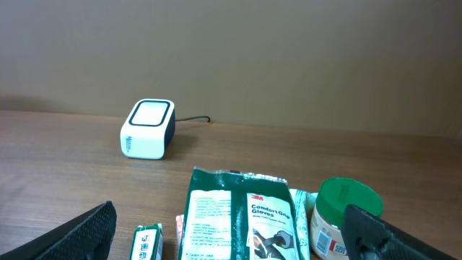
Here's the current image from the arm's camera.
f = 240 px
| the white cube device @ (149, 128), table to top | 85 mm. |
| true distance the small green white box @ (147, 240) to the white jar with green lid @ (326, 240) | 203 mm. |
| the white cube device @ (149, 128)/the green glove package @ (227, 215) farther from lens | The white cube device. |
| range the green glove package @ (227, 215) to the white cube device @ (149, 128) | 261 mm. |
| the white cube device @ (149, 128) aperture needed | 103 mm. |
